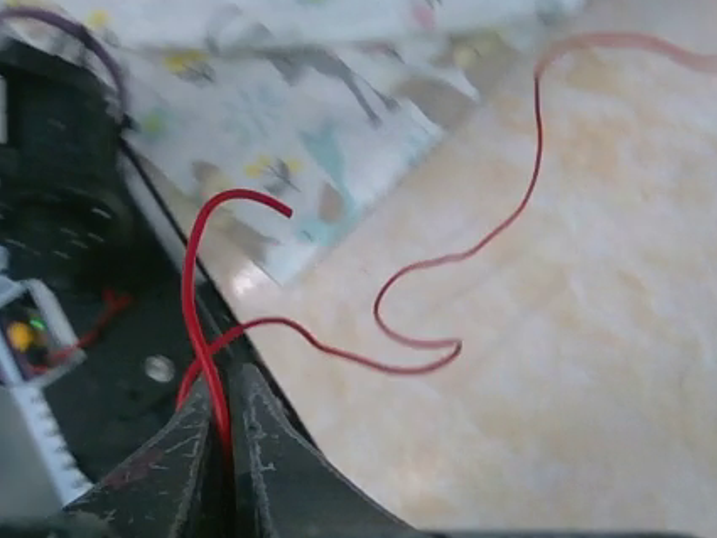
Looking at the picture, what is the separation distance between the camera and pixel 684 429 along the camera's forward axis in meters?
0.369

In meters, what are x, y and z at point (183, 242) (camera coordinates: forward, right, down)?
(0.423, -0.104, -0.016)

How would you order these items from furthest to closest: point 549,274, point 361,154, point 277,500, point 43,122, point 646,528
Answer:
point 361,154, point 549,274, point 646,528, point 43,122, point 277,500

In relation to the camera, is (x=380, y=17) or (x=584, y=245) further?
(x=380, y=17)

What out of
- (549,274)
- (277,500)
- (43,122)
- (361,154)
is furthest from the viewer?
(361,154)

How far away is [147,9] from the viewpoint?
46.6cm

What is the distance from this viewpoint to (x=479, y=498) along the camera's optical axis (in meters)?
0.365

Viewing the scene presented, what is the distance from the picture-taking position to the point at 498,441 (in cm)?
37.3

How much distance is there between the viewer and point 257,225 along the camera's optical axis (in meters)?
0.417

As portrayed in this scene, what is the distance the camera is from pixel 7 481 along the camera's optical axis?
0.375 meters

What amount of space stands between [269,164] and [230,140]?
30 mm

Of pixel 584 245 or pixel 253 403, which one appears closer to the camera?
pixel 253 403

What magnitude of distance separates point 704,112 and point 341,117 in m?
0.194

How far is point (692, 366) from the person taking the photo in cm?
37.8

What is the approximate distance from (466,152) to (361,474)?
0.612ft

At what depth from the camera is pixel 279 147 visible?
0.430 meters

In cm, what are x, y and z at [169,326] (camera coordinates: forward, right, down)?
(39.6, -10.5, 3.2)

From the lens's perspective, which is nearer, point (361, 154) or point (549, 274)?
point (549, 274)

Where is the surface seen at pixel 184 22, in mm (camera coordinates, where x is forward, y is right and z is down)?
(446, -109, -154)

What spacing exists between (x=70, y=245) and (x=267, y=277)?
0.123 m

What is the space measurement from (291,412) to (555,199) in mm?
182

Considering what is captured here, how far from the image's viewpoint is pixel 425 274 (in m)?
0.403

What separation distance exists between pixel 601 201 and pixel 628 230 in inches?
0.80
